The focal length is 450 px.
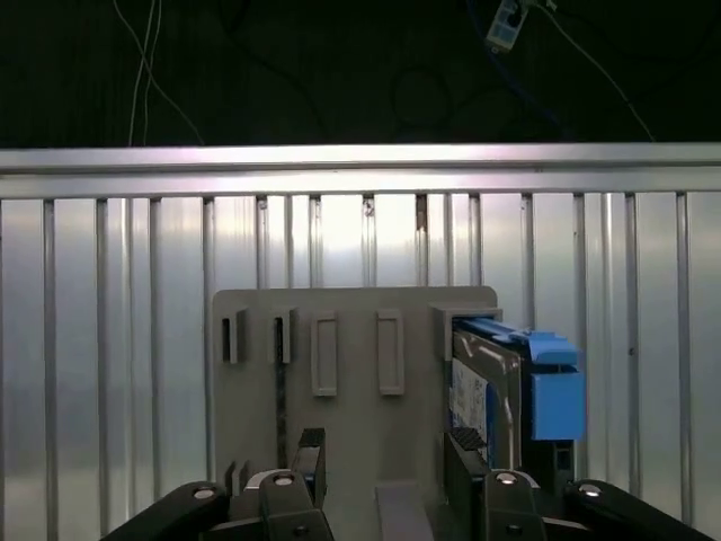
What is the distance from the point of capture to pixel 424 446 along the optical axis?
1.051ft

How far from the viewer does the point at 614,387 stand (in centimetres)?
33.1

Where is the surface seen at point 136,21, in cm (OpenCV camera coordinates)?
(-56.3, -64.5, 112.6)

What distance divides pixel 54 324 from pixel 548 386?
0.337m

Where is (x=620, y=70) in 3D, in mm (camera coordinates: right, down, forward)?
(667, -521, 1125)

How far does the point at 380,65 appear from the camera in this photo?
44.14 inches

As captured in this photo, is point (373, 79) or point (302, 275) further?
point (373, 79)

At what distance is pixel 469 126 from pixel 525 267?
88.2 cm

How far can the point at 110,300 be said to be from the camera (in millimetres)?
328

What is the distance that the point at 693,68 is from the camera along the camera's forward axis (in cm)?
112.5

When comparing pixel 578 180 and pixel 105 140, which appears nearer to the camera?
pixel 578 180

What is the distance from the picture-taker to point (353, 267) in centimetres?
33.1

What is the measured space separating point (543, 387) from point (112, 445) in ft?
1.009

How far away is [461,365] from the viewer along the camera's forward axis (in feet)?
0.888

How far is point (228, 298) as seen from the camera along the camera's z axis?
0.323 metres

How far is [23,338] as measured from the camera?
1.069 ft

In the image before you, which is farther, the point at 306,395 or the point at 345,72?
the point at 345,72

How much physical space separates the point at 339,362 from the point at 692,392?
0.868ft

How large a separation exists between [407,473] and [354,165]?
0.748 feet

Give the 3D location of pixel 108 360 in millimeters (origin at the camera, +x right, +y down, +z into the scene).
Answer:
(-184, 62, 327)

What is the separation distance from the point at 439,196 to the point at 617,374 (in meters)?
0.188
